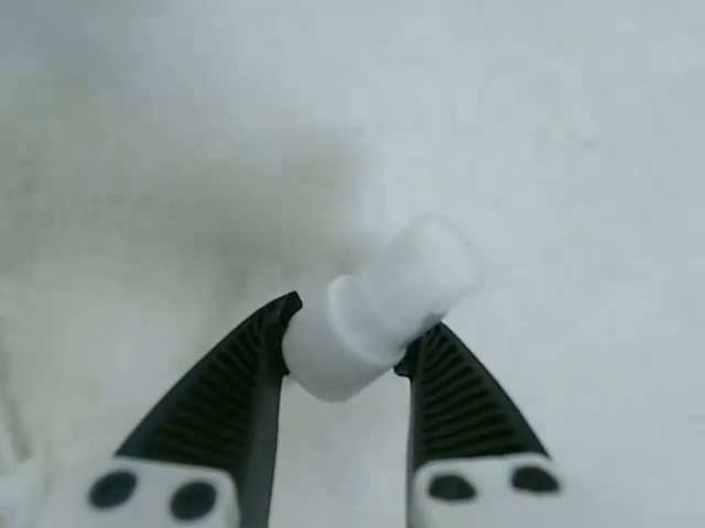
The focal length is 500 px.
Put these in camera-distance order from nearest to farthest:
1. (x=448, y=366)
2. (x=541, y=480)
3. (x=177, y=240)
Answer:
1. (x=541, y=480)
2. (x=448, y=366)
3. (x=177, y=240)

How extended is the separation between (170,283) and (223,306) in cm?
1.7

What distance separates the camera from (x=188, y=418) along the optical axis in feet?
0.300

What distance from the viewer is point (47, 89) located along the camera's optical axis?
130 millimetres

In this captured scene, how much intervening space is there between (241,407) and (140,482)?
0.024m

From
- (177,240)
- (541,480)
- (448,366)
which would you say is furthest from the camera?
(177,240)

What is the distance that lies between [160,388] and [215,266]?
0.053 m

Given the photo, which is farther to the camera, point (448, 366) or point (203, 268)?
point (203, 268)

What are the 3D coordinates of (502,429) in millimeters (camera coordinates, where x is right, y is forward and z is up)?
(26, 90, -30)

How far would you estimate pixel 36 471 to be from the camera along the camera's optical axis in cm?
19.1

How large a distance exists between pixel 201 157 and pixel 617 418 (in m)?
0.160

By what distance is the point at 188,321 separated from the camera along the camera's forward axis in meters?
0.159

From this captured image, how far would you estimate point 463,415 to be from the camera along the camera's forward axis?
0.094m

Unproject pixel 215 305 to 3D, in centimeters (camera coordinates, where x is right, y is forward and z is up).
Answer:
(-4.6, 15.6, -1.3)

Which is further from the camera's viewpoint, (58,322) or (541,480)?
(58,322)

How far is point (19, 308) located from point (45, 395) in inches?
1.39

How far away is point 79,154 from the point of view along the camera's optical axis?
137mm

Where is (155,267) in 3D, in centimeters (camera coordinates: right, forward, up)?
(-6.2, 15.1, -0.1)

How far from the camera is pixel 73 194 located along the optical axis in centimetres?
14.2

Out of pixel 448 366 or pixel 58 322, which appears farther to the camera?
pixel 58 322

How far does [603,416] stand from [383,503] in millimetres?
88

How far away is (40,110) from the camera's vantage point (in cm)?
13.2

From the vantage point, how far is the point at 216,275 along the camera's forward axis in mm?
151
